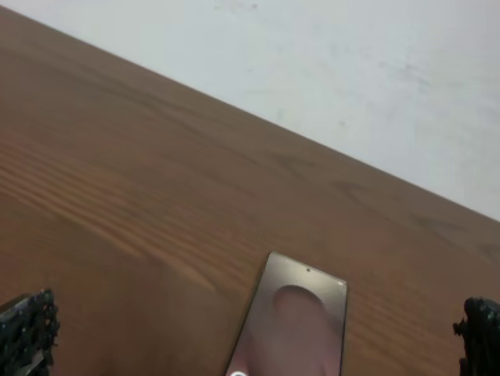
end effector to the phone seen at (283, 367) axial:
12.2 centimetres.
Wrist-cam up/down from the gripper axis toward the phone seen at (283, 367):
Down.
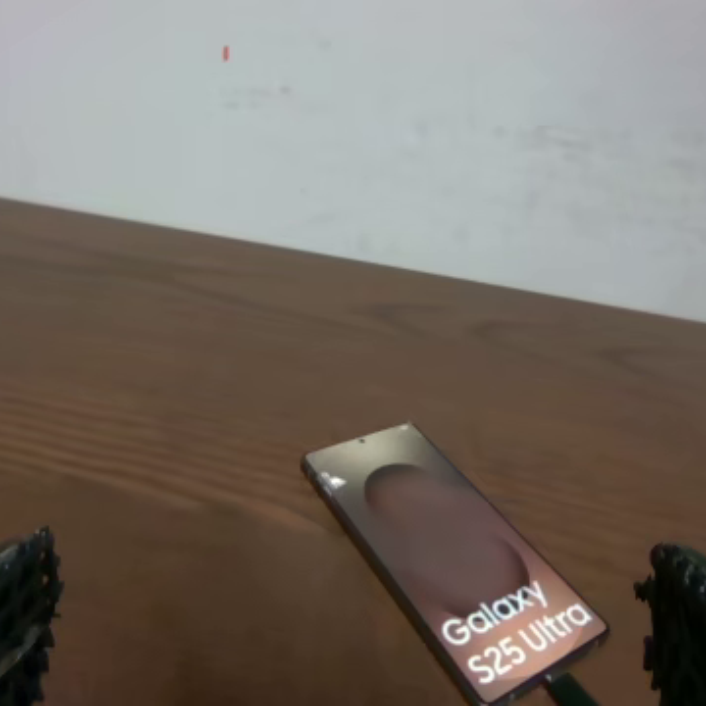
end effector to the phone seen at (504, 620) axial:
13.1 centimetres.
Wrist-cam up/down from the gripper axis toward the phone seen at (504, 620):
Down.
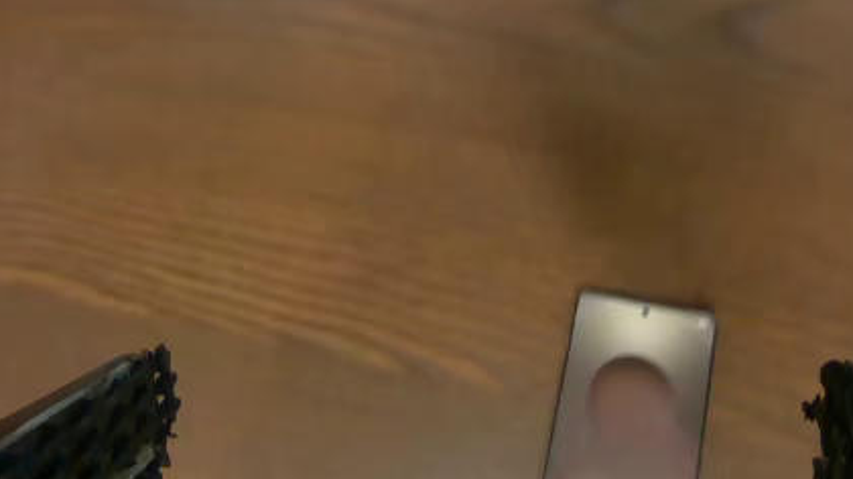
end effector to the phone seen at (622, 465) axial:
16.2 centimetres.
Wrist-cam up/down from the gripper axis toward the phone seen at (622, 465):
Down.
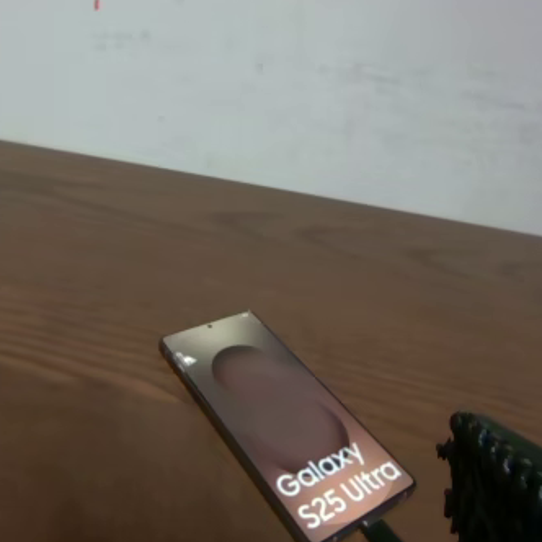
end effector to the phone seen at (328, 475) axial:
13.1 centimetres.
Wrist-cam up/down from the gripper axis toward the phone seen at (328, 475):
Down.
